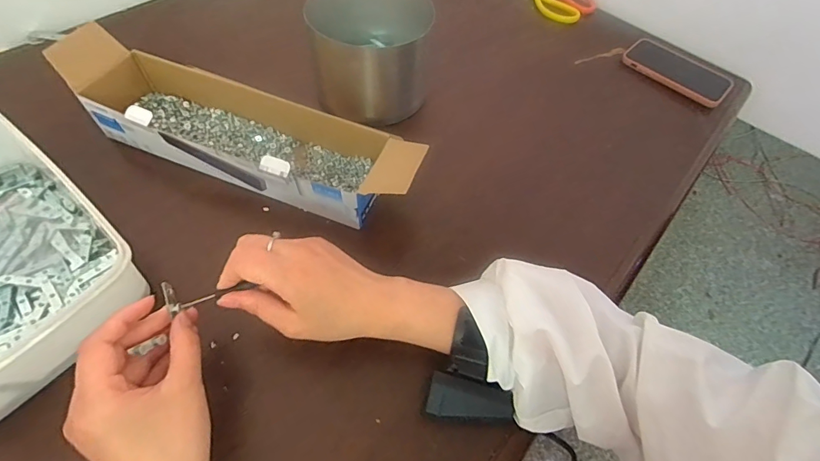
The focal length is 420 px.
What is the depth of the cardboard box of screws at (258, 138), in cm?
45.6
